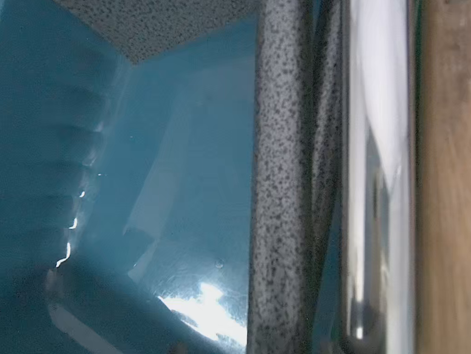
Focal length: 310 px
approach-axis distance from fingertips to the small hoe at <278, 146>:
29 millimeters.
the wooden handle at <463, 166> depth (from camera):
91 millimeters.
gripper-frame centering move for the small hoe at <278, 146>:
Right: 6 millimeters / up: 50 millimeters.
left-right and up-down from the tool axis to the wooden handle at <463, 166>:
Right: 61 millimeters / up: 48 millimeters.
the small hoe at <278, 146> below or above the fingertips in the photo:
Above.
